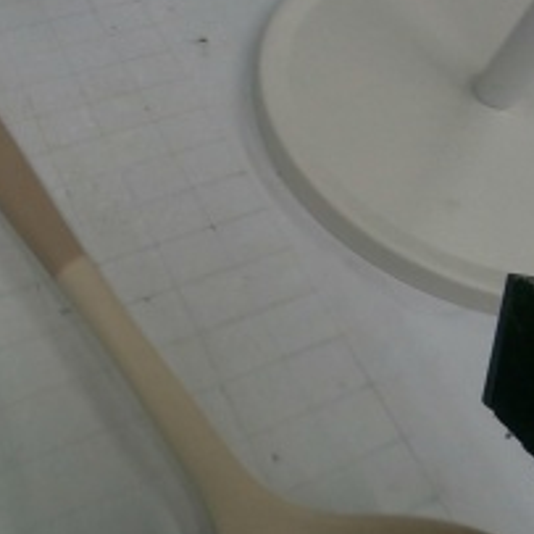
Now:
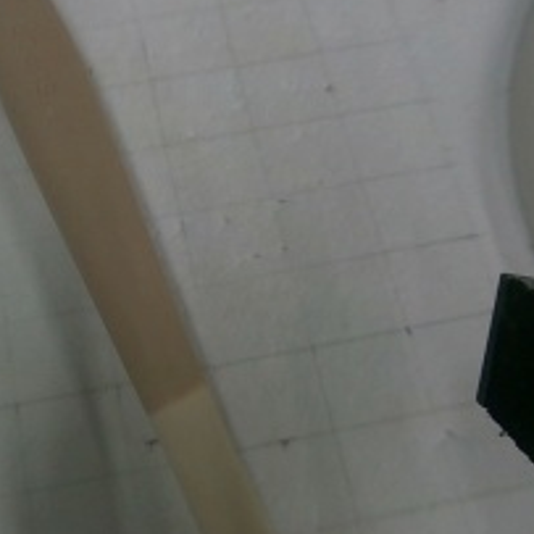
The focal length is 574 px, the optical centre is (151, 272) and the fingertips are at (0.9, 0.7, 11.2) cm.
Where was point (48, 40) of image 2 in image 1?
out of view
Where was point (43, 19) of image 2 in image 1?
out of view
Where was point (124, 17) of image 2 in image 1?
[15, 85]
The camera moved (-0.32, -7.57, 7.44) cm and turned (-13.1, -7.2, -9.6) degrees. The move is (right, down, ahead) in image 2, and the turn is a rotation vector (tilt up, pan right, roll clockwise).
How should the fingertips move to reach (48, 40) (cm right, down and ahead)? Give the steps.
Same point in image 1: out of view, so can't triangulate
Depth ≈ 15.2 cm
Right of the camera = (x - centre x) * depth / focal length = (48 - 151) * 15.2 / 574 = -2.7 cm
Down from the camera = (y - centre y) * depth / focal length = (40 - 272) * 15.2 / 574 = -6.1 cm
Offset = (right, down, depth) - fingertips = (-2.7, -6.1, 15.2) - (0.9, 0.7, 11.2) = (-3.6, -6.8, 4.0) cm
Is that point where the fingertips would close? no
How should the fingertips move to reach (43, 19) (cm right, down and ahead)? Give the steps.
Same point in image 1: out of view, so can't triangulate
Depth ≈ 15.6 cm
Right of the camera = (x - centre x) * depth / focal length = (43 - 151) * 15.6 / 574 = -2.9 cm
Down from the camera = (y - centre y) * depth / focal length = (19 - 272) * 15.6 / 574 = -6.9 cm
Offset = (right, down, depth) - fingertips = (-2.9, -6.9, 15.6) - (0.9, 0.7, 11.2) = (-3.8, -7.6, 4.4) cm
Is that point where the fingertips would close? no
